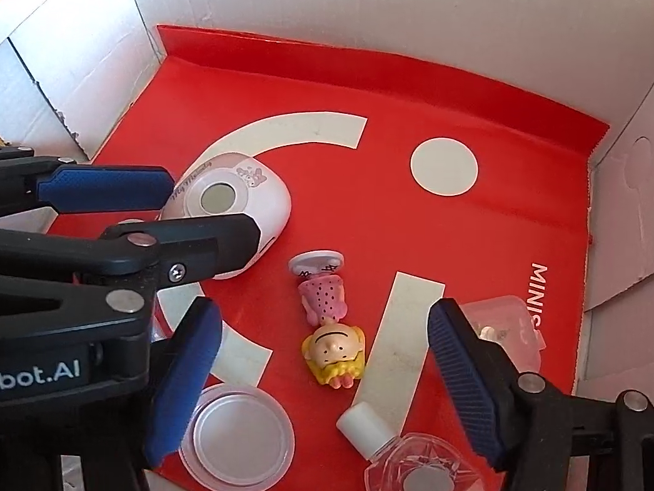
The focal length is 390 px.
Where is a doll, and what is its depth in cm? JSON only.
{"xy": [333, 349], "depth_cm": 11.3}
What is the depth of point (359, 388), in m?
0.119
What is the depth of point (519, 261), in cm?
13.5
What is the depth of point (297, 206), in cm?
15.5
